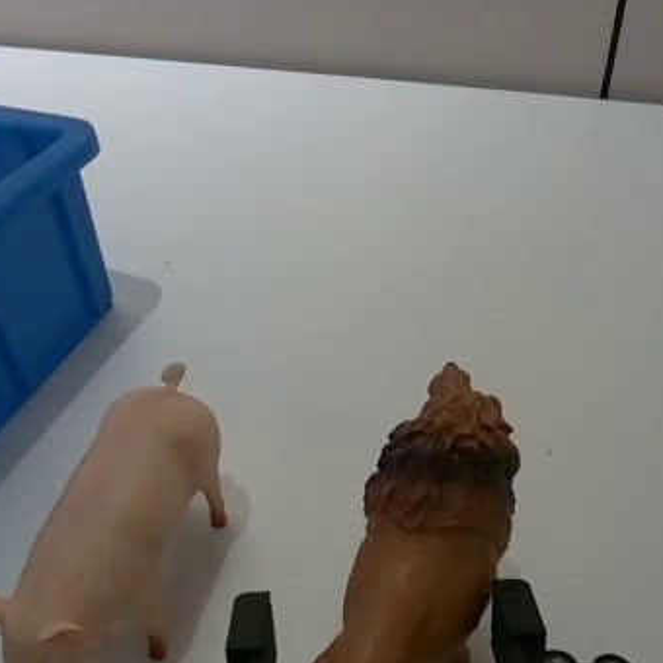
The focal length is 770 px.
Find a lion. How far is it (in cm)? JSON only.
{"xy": [414, 572], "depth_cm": 16.0}
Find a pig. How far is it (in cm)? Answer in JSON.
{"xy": [112, 543], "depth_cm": 17.3}
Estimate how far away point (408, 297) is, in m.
0.31
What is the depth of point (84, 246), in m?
0.28
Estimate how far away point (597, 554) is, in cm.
22.2
